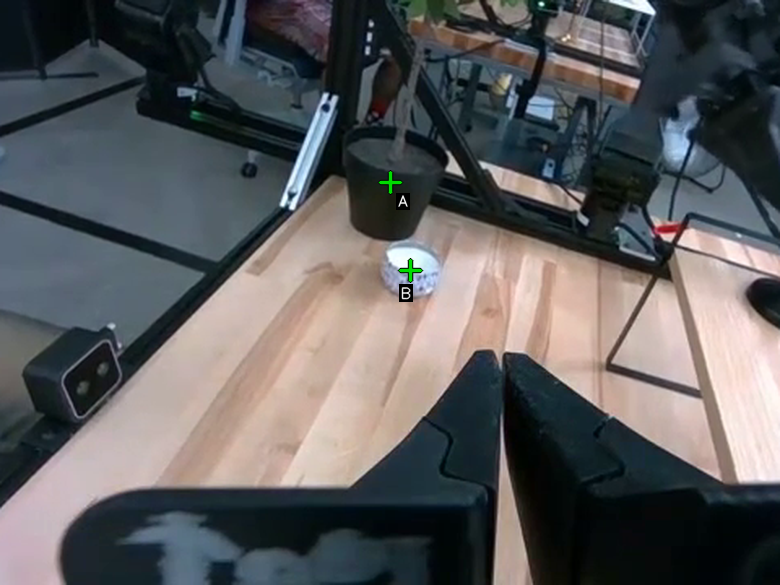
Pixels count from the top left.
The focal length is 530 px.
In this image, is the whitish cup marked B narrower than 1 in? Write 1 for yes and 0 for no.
0
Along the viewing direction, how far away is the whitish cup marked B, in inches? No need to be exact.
21
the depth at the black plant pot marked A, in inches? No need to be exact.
22
